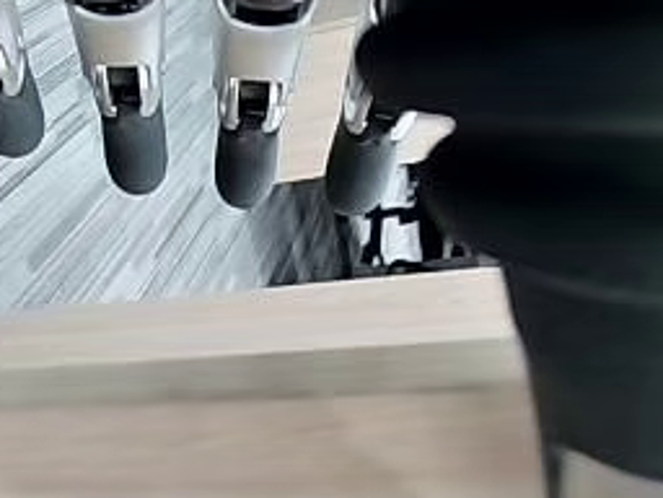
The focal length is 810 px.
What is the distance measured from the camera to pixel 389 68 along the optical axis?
6.9 cm

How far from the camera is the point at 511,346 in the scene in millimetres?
90

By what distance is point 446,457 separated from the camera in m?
0.090

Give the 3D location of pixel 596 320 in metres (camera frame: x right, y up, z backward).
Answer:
(0.020, -0.006, -0.066)

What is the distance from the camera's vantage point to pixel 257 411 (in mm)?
93

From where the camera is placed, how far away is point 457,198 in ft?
0.227

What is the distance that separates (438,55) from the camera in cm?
6.4

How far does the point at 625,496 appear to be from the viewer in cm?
7.1

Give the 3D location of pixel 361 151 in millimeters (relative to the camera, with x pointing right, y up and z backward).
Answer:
(6, 20, -186)

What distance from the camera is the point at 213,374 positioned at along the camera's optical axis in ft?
0.314

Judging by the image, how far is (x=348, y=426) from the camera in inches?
3.60

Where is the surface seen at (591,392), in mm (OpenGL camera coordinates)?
(21, -12, -69)
